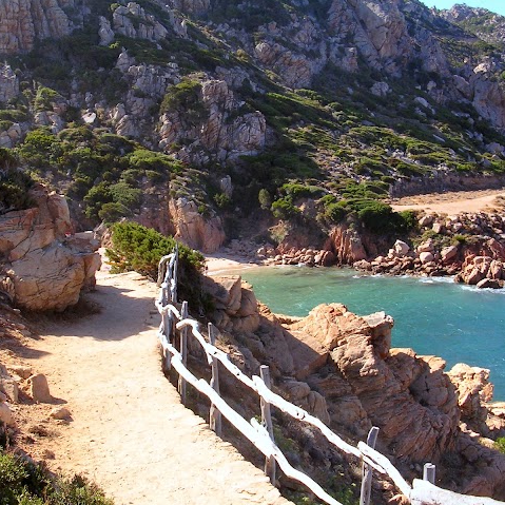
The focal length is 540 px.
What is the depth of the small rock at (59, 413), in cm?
753.5
